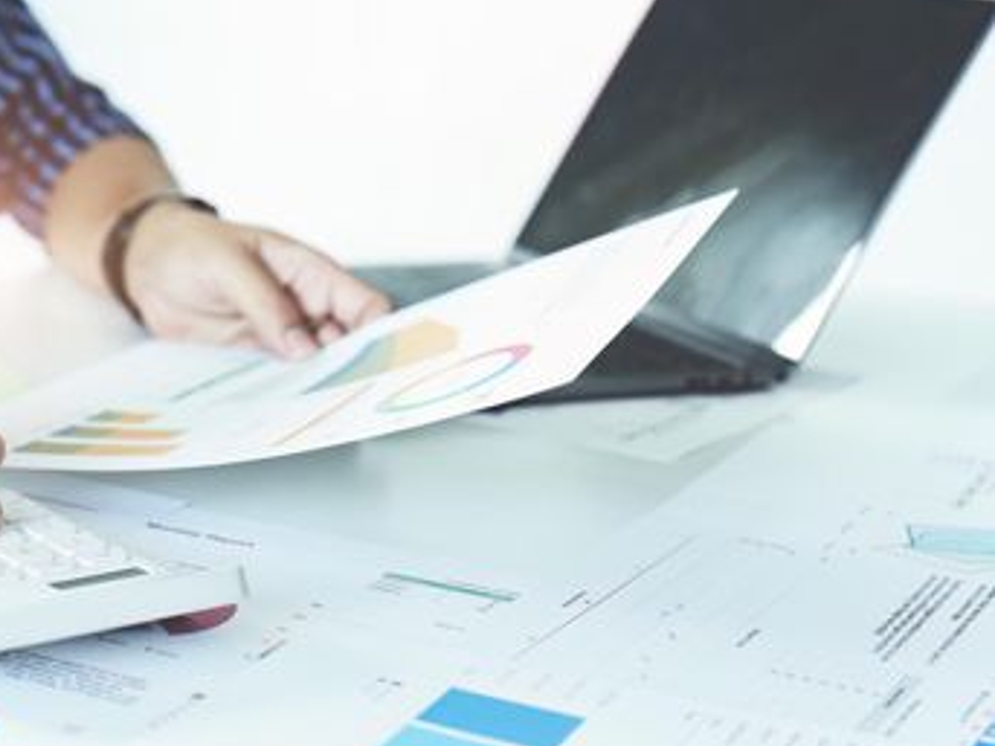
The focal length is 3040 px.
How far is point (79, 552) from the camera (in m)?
0.94
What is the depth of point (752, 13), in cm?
132.9
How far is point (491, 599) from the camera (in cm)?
96.9
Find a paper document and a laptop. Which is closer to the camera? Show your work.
Paper document: pixel (355, 370), depth ~ 110.9 cm
Laptop: pixel (758, 137), depth ~ 127.9 cm
Depths: 110.9 < 127.9
Closer to the camera: paper document
